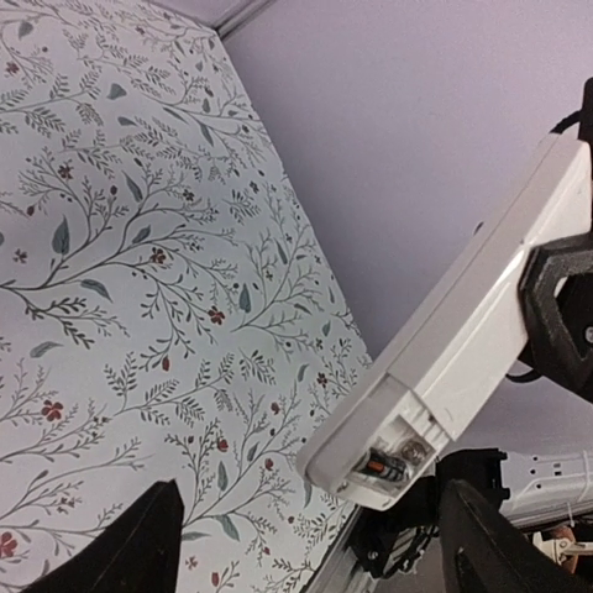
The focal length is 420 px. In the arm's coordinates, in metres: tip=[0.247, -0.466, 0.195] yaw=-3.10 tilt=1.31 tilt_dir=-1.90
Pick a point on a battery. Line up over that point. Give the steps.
Battery: pixel (389, 468)
Going straight down, the gripper lands at: (35, 511)
Gap right in the image: about 0.027 m
Gap up in the image: about 0.014 m
Image right, in the arm's axes = (cos(yaw), sin(yaw)) = (cos(-3.10), sin(-3.10)) = (-0.999, -0.042)
Image up, in the arm's axes = (-sin(yaw), cos(yaw)) = (0.042, -0.999)
Move = gap right * image right + gap up * image up = 0.027 * (-0.999, -0.042) + 0.014 * (0.042, -0.999) = (-0.026, -0.015) m
Goal = tip + move = (0.247, -0.466) + (-0.026, -0.015) = (0.221, -0.481) m
Length of the move = sqrt((-0.026)^2 + (-0.015)^2) = 0.030 m
Lined up already (within 0.02 m)? 0.030 >= 0.02, so no
